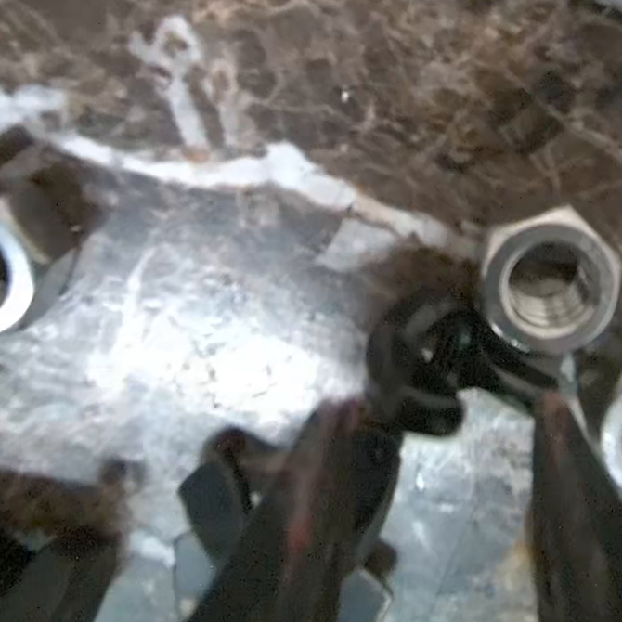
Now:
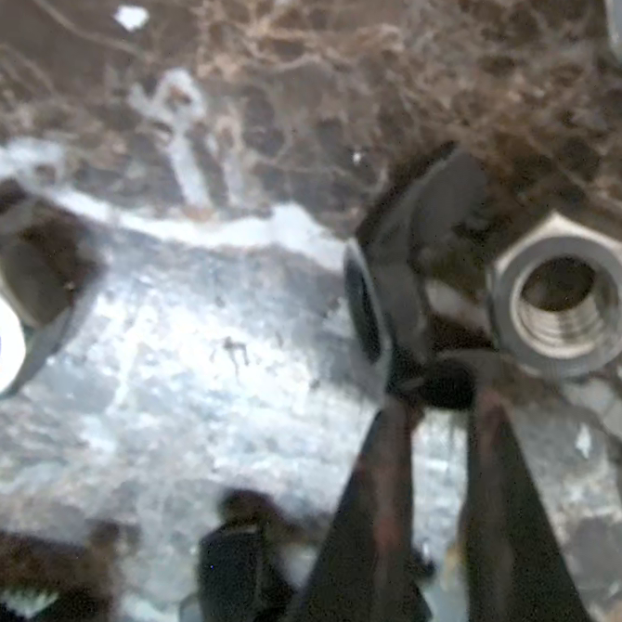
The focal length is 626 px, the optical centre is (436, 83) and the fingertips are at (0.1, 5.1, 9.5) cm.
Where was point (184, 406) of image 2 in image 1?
[186, 343]
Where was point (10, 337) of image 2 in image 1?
[20, 272]
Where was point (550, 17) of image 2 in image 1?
out of view
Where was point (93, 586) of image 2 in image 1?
[102, 523]
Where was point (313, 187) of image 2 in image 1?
[304, 126]
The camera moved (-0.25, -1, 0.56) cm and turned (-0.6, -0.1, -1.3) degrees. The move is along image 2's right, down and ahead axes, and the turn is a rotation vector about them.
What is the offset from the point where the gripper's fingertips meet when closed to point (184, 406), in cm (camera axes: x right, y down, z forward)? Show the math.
Same point in image 1: (186, 343)
Lens distortion: small
With the camera's turn undone = (186, 343) rotated by (0.6, 0.1, 1.3) degrees = (183, 329)
Parallax in y = 329 − 406 = -77 px
Pixels from centre = 329 − 83 = 246 px
Depth = (focal length × move down − pixels from centre × move ahead) ÷ parallax = (626 × (-1) − 246 × 0.56) ÷ (-77) = (-626 − 137.76) ÷ (-77) = -763.76 ÷ (-77) = 9.9 cm
Right of the camera ≈ -4.0 cm
Down from the camera ≈ 4.8 cm
From the fingertips = (right, down, depth) − fingertips = (-4.0, 4.8, 9.9) − (0.1, 5.1, 9.5) = (-4.1, -0.3, 0.4) cm
Between the fingers? maybe
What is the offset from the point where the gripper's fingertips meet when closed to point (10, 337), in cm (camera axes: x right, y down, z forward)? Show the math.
Same point in image 1: (20, 272)
Lens distortion: small
With the camera's turn undone = (20, 272) rotated by (0.6, 0.1, 1.3) degrees = (19, 255)
Parallax in y = 255 − 337 = -82 px
Pixels from centre = 255 − 83 = 172 px
Depth = (focal length × move down − pixels from centre × move ahead) ÷ parallax = (626 × (-1) − 172 × 0.56) ÷ (-82) = (-626 − 96.32) ÷ (-82) = -722.32 ÷ (-82) = 8.8 cm
Right of the camera ≈ -6.0 cm
Down from the camera ≈ 3.3 cm
From the fingertips = (right, down, depth) − fingertips = (-6.0, 3.3, 8.8) − (0.1, 5.1, 9.5) = (-6.1, -1.8, -0.7) cm
Between the fingers? no
